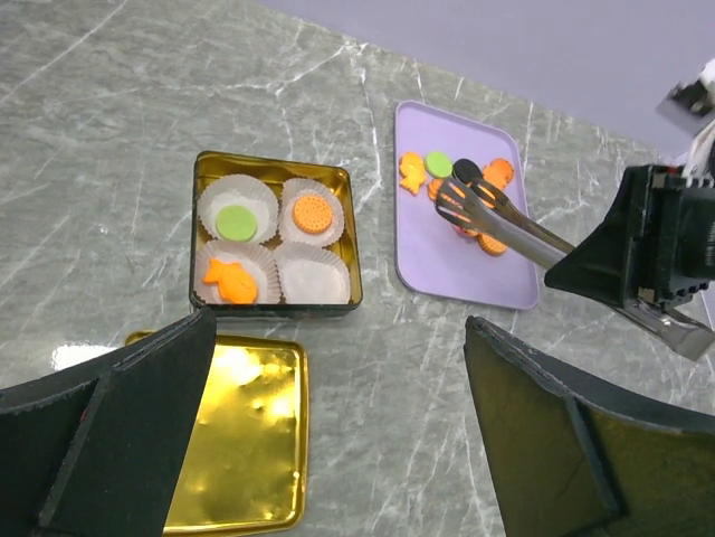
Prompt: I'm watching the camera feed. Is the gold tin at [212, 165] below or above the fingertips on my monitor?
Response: above

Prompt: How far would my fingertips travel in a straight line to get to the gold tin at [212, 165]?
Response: 37.1cm

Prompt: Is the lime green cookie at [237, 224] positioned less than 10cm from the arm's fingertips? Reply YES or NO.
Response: NO

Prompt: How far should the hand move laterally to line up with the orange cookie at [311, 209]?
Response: left: 5.1cm

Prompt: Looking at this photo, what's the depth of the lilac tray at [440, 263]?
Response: 57.8cm

